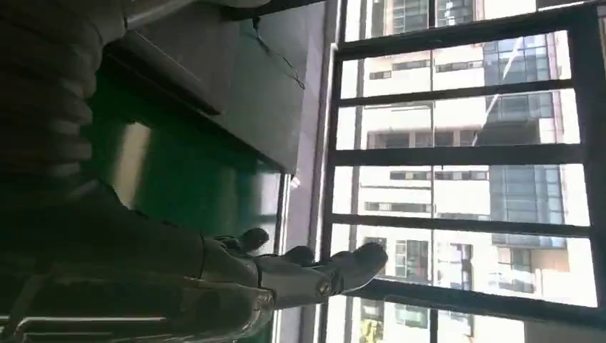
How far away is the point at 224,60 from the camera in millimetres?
462

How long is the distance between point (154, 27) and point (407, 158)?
8.539 feet

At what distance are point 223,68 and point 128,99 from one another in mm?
137

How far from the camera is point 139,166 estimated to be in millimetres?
430

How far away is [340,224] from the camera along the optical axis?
282.8 centimetres

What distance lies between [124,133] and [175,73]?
0.369 ft

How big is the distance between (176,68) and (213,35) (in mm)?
100

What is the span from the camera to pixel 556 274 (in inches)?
82.47

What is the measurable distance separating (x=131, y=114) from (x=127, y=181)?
0.091m

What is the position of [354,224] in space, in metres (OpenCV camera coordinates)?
(0.461, 0.452, 2.778)

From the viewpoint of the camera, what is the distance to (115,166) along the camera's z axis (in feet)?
1.295

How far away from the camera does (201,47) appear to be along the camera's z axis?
0.411 m

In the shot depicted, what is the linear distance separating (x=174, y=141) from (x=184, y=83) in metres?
0.132

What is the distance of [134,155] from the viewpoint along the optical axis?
421 mm

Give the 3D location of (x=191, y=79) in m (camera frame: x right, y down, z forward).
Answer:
(-0.143, -0.120, 0.393)

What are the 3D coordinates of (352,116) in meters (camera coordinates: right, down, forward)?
(0.483, -0.559, 3.041)

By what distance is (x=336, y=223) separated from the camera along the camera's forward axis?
284.4 cm

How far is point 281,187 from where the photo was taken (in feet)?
2.823
